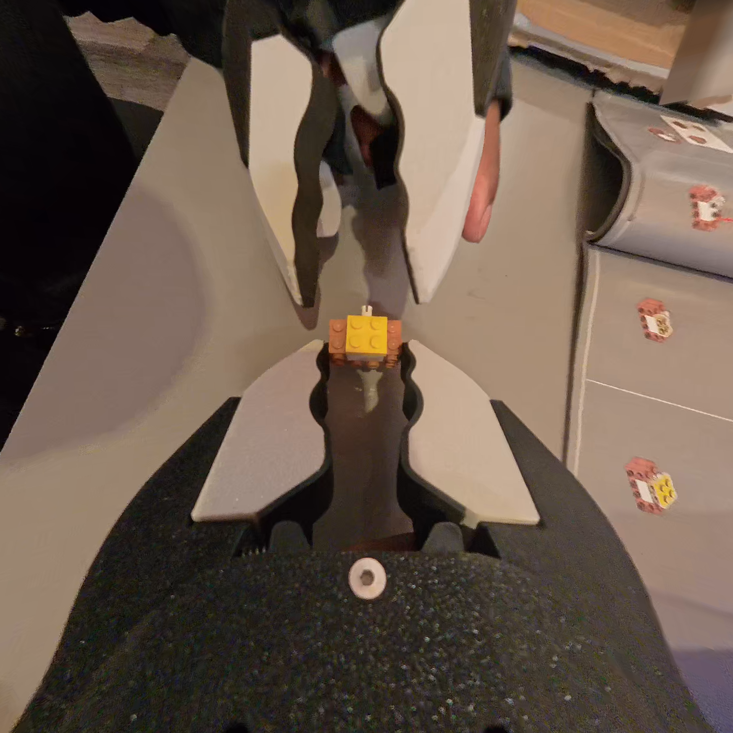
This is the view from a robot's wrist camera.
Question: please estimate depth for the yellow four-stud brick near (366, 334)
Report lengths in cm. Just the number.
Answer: 12.2

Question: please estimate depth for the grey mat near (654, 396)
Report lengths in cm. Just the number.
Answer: 17.1

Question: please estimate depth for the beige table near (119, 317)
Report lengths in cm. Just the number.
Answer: 17.2

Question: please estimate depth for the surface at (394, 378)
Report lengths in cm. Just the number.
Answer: 17.0

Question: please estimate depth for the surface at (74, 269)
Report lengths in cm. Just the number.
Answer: 19.7

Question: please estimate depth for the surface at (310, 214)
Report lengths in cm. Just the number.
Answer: 12.3

